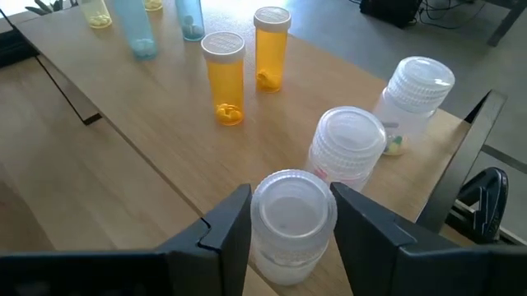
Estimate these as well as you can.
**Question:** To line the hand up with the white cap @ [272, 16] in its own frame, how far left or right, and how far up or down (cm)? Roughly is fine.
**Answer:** Left 1 centimeter, then up 8 centimeters.

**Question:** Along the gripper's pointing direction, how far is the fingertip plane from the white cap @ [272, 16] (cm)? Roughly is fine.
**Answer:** ~11 centimeters.

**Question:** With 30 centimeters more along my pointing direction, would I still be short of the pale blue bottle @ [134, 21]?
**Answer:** No.

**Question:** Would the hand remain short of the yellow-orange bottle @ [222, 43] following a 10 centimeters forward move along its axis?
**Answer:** No.

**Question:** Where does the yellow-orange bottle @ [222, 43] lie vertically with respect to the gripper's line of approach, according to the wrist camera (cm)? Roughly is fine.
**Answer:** Up 6 centimeters.

